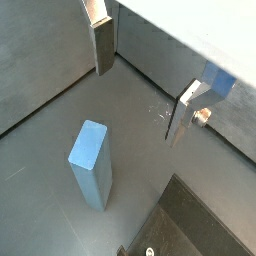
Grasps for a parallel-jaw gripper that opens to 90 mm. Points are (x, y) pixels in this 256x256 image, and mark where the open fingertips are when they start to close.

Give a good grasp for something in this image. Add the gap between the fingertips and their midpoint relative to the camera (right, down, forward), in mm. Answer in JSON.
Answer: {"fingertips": [[68, 153], [119, 173]], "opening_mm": 63, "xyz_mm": [-36, 29, 178]}

